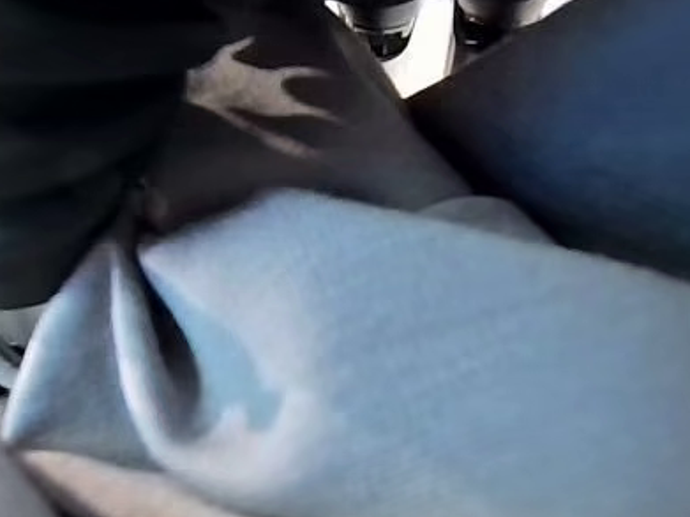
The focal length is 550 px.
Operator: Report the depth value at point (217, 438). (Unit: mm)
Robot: Depth: 60mm.
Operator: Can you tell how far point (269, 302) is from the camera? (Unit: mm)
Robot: 64mm from the camera.
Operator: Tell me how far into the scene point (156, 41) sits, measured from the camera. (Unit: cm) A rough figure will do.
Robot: That's 6cm.
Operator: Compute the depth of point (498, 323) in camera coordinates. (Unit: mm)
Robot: Its depth is about 61mm.
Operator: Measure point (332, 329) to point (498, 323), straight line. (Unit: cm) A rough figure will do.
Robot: Close to 2cm.
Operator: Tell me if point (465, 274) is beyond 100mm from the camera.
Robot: No
